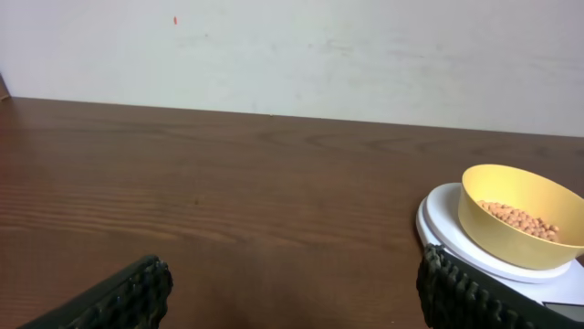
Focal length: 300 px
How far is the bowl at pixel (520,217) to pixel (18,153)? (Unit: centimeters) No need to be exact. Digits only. 65
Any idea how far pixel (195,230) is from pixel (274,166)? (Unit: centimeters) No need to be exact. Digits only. 16
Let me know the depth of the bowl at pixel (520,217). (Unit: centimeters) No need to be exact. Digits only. 31
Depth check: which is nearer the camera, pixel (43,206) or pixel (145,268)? pixel (145,268)
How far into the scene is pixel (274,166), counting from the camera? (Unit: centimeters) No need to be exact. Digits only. 45
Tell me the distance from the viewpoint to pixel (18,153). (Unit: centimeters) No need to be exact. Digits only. 42
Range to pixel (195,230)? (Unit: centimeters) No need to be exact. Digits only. 32
